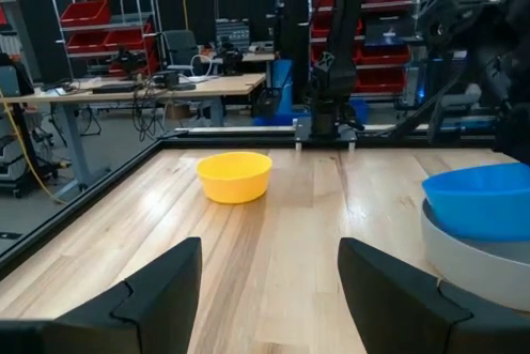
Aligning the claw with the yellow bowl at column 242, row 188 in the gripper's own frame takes 1.0 cm to the left and 11.2 cm down.
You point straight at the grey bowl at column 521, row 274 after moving 21.1 cm to the right and 9.5 cm down.
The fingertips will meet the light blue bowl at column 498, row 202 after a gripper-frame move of 19.4 cm to the right, 4.3 cm down and 15.9 cm forward.
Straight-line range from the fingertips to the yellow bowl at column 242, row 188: 41.1 cm.
